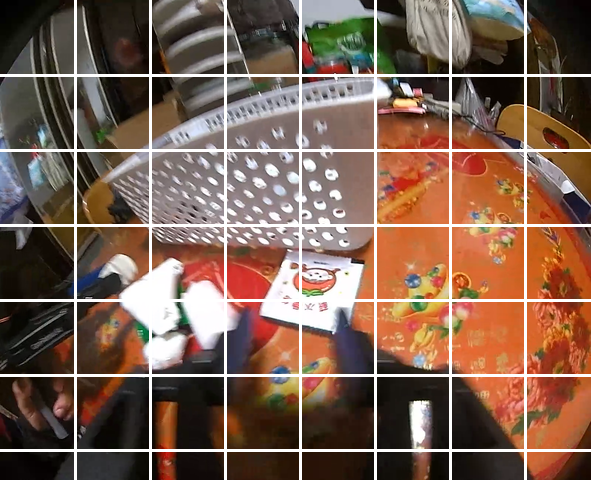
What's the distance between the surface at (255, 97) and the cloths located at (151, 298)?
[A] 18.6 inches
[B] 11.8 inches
B
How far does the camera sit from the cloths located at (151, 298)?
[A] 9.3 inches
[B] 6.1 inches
B
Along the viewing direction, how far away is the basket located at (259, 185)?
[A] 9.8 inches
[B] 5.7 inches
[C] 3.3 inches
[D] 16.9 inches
B
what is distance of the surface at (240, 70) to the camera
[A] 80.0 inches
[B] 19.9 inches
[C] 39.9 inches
B
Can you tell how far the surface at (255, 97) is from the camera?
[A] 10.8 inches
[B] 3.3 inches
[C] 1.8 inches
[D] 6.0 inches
A
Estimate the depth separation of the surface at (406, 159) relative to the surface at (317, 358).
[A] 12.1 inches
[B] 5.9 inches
B
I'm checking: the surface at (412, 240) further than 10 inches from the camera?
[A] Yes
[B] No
B
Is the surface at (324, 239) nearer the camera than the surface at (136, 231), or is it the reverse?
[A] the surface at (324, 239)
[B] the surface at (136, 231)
A
